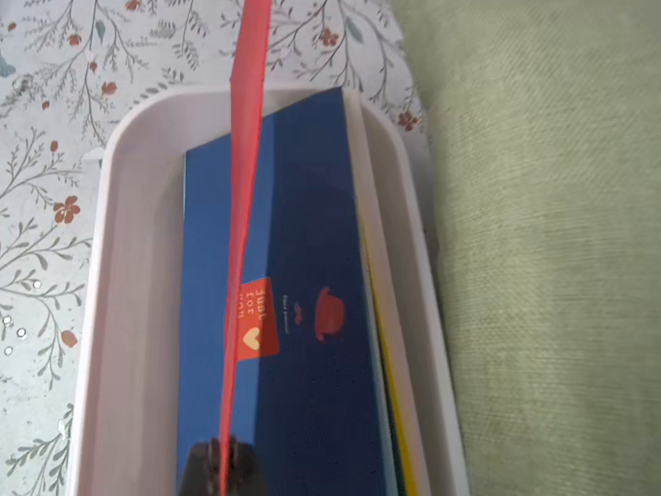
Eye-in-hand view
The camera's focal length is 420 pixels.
**Question:** Which of the spot at (x=406, y=402) and the spot at (x=65, y=130) is at the greater distance from the camera?
**Answer:** spot at (x=65, y=130)

**Question:** Distance of the spot at (x=622, y=159) from the lens? Give it in m.
**Answer:** 0.193

**Question:** Measure how far the spot at (x=585, y=92) and the spot at (x=211, y=40) are from each other. Give it in m.
**Answer:** 0.246

**Question:** please estimate depth for the spot at (x=384, y=74)
Give it in m.
**Answer:** 0.346

**Question:** What's the distance from my viewpoint to the spot at (x=211, y=40)? Give it in m.
**Answer:** 0.319

**Question:** At what distance from the camera does the spot at (x=585, y=92) appear? Give it in m.
**Answer:** 0.206

**Question:** What depth does the camera see the spot at (x=381, y=124) at? Give it in m.
**Answer:** 0.243

